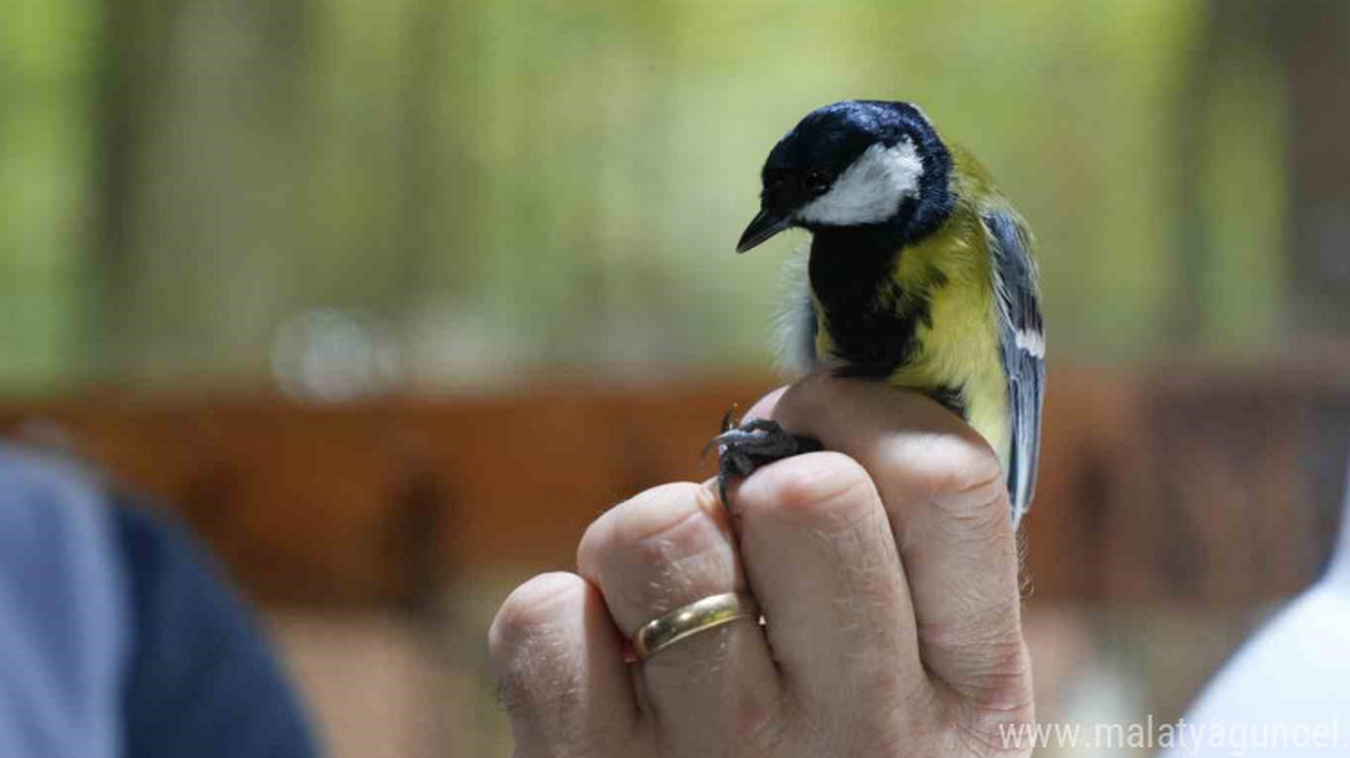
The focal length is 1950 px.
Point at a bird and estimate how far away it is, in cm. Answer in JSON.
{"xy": [903, 281], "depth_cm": 28.8}
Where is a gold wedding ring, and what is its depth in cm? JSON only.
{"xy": [692, 622], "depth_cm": 27.5}
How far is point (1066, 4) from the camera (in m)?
0.350
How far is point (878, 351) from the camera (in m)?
0.284
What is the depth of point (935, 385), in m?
0.279
